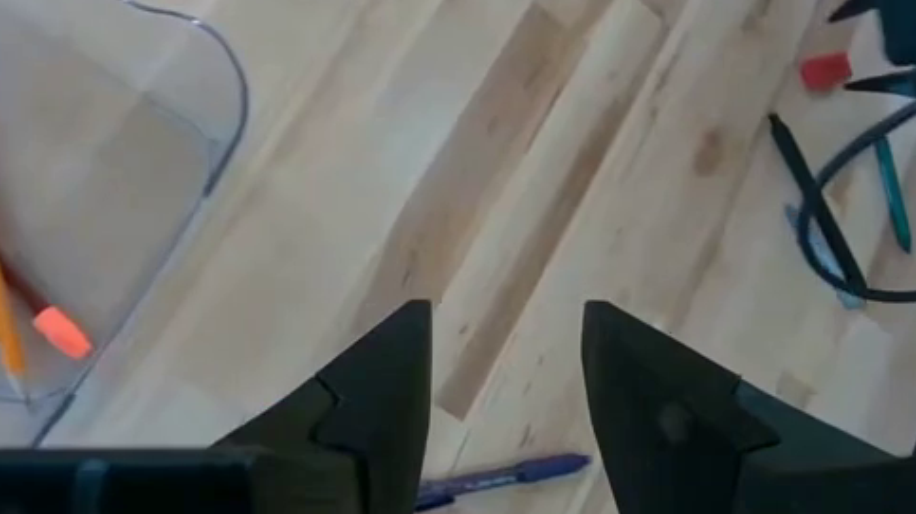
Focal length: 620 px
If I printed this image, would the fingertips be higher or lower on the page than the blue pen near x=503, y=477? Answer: higher
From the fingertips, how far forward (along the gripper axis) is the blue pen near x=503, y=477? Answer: 6.6 in
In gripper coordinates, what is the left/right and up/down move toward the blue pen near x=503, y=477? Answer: 0.5 in right; 7.3 in down
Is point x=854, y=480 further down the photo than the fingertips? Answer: yes
